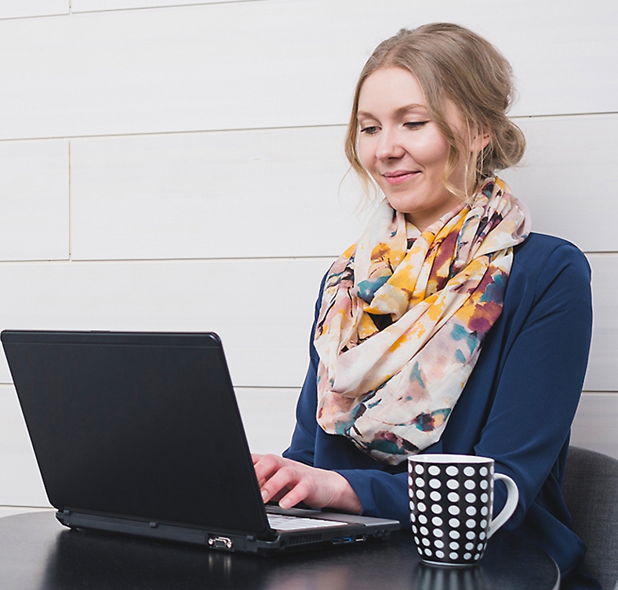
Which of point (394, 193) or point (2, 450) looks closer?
point (394, 193)

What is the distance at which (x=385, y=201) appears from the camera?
5.31ft

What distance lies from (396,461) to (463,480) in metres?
0.45

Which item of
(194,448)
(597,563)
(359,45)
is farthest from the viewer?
(359,45)

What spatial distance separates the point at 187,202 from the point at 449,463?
48.9 inches

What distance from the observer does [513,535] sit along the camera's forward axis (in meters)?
1.10

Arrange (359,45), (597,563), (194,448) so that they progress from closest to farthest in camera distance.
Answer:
(194,448) < (597,563) < (359,45)

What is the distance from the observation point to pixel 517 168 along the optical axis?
1.84 metres

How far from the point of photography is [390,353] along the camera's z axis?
138cm

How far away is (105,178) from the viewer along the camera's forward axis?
202cm

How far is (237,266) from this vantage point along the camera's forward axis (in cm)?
196

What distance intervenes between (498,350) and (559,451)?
18cm

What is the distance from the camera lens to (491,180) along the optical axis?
149cm

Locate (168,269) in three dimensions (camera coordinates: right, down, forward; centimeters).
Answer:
(-33, -6, 199)

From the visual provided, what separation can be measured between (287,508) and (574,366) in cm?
47

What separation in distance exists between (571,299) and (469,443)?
265 millimetres

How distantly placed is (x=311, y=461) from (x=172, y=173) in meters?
0.81

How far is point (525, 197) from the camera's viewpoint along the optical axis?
72.8 inches

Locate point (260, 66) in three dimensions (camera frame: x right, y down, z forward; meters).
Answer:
(-0.11, -0.52, 1.95)

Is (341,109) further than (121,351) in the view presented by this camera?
Yes

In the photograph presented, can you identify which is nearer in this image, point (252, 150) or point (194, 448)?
point (194, 448)

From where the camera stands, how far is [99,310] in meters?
2.02

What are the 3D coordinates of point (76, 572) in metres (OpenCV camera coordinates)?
(-0.24, 0.28, 0.87)
